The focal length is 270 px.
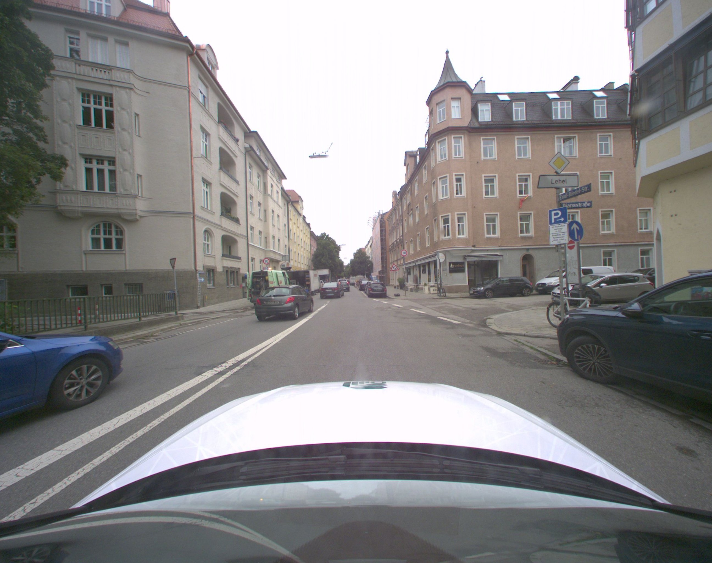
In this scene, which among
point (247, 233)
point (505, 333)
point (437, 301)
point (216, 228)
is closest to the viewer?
point (505, 333)

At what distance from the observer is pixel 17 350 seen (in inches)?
117

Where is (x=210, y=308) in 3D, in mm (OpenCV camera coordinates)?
(-10727, 2027, 18938)

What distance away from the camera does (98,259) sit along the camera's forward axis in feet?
55.5

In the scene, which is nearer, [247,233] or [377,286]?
[377,286]

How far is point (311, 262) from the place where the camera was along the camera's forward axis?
74680mm

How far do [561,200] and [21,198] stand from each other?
15425mm

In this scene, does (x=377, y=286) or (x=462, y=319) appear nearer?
(x=462, y=319)

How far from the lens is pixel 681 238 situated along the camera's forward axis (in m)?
7.07

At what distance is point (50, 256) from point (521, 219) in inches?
1337

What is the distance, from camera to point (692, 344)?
106 inches

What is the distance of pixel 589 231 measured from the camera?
920 inches

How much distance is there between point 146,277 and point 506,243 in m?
27.6

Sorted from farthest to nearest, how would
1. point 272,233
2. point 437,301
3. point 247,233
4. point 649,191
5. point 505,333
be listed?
point 272,233 > point 247,233 > point 437,301 > point 649,191 > point 505,333

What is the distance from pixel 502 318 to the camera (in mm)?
9738

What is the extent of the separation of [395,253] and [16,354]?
46.8 metres

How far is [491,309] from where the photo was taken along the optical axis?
41.0 feet

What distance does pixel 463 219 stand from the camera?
23.1m

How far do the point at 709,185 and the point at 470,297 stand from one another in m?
13.6

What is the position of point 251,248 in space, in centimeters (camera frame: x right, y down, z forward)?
(-1235, -351, 3007)

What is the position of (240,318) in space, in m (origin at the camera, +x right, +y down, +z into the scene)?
(-5.73, 1.78, 12.63)

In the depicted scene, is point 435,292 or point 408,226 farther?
point 408,226

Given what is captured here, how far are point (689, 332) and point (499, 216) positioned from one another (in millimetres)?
23006
